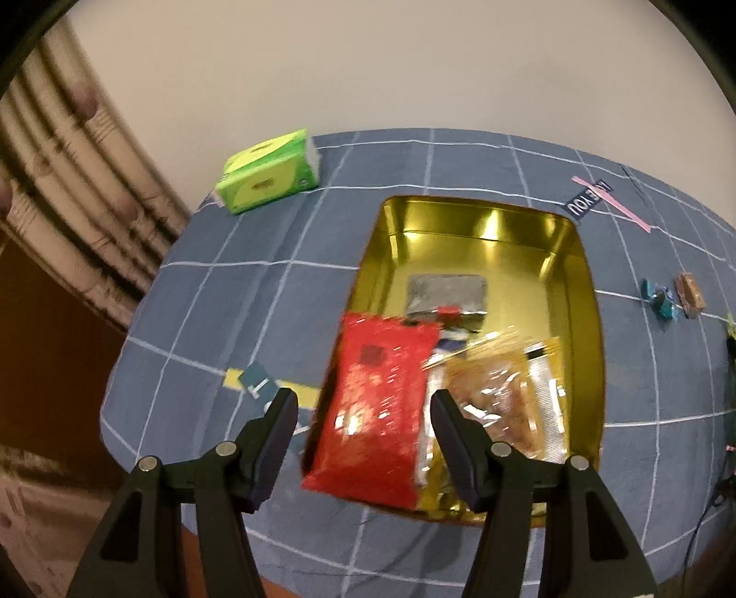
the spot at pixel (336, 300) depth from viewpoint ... 249mm
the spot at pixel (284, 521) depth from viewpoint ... 164mm
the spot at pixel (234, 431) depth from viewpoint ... 205mm
